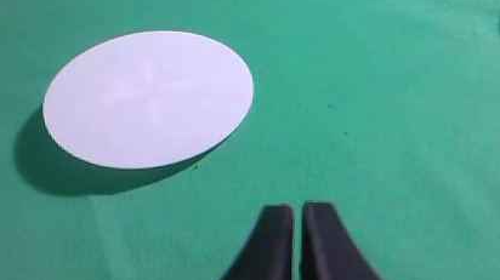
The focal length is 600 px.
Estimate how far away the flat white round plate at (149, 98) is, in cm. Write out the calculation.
True size: about 12.2 cm
Opposite edges: (44, 99), (253, 99)
Size in the image = 253 - 44 = 209 px
Depth = focal length * true size / size in the image = 600 * 12.2 / 209 = 35.0 cm
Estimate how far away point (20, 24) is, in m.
0.447
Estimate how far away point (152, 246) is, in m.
0.276
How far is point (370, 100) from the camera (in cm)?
33.0
